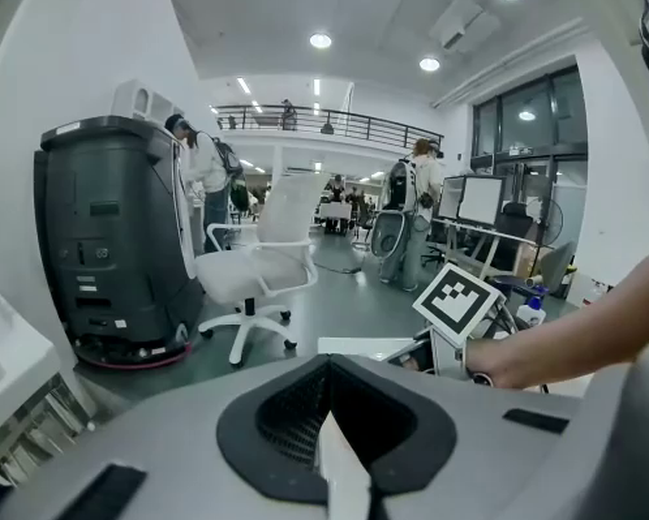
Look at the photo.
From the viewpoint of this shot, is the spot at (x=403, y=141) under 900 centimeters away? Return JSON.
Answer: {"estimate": true}
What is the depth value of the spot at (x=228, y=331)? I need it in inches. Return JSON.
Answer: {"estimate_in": 39.2}
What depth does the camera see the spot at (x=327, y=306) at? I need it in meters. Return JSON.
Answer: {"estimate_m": 1.407}
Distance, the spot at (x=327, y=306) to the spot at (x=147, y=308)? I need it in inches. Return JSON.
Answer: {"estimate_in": 42.6}
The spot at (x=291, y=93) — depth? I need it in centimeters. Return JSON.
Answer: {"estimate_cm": 501.2}
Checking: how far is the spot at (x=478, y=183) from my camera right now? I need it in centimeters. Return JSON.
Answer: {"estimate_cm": 137.8}
